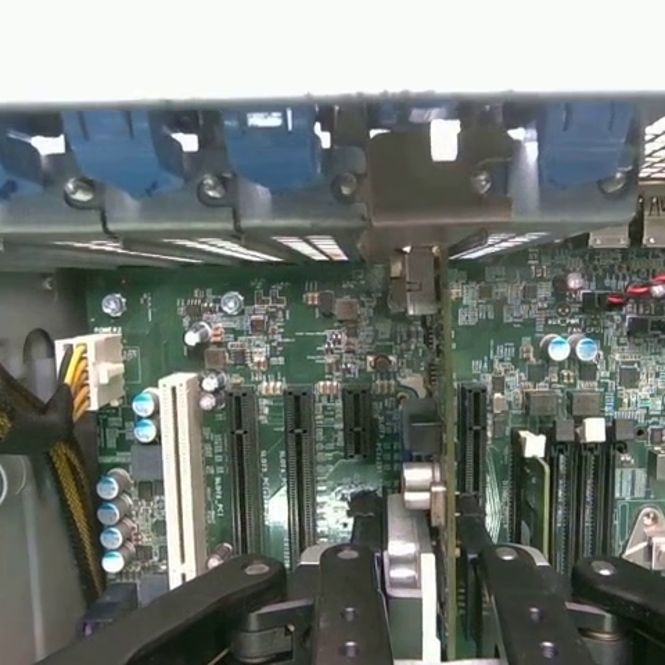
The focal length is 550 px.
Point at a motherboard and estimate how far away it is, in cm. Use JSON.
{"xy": [643, 426], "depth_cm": 19.8}
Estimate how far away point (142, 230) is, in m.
0.084
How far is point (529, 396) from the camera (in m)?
0.194
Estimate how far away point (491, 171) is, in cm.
8.3
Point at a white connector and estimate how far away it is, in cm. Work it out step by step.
Position in the image: (104, 345)
Edges: (87, 336), (94, 410)
Size in the image = sqrt((94 - 87)^2 + (410 - 336)^2) = 74 px
Real size ≈ 2.4 cm
Depth = focal length * real size / size in the image = 550 * 2.4 / 74 = 17.8 cm
